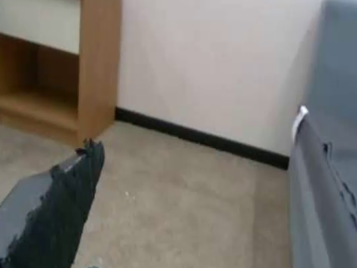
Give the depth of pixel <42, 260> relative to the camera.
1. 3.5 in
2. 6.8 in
1
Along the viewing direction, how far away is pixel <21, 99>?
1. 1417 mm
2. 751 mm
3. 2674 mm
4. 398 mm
1
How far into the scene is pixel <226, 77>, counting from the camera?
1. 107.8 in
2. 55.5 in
2
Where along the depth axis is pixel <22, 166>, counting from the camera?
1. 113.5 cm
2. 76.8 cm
1
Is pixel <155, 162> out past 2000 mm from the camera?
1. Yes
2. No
2
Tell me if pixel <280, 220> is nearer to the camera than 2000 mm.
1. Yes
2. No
1
